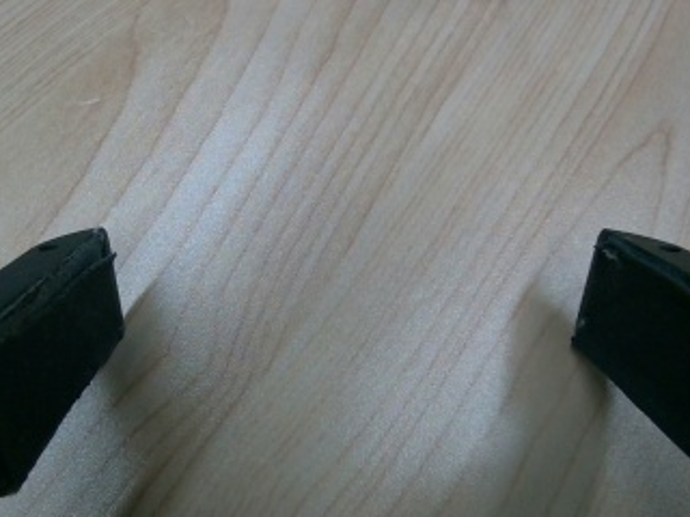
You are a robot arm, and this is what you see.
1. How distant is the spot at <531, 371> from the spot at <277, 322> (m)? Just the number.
0.051
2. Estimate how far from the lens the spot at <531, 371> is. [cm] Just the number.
9.3
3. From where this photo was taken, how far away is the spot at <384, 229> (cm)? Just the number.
10.3
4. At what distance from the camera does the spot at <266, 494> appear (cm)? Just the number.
8.1
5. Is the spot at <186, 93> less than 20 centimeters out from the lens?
yes
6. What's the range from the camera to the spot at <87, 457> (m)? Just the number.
0.081
